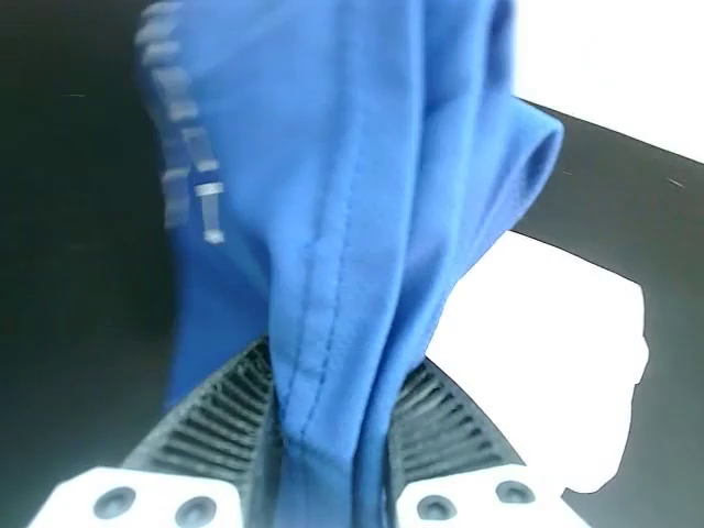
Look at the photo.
The z-distance from the camera to point (167,502) is 2.9 inches.
Point (102,329) lies at roughly 11.3 inches from the camera.
The nearer to the camera, of point (96,134) and point (26,437), is point (26,437).
From the lens, point (43,122) is about 12.0 inches away.
The depth at point (172,347) is 11.5 inches.
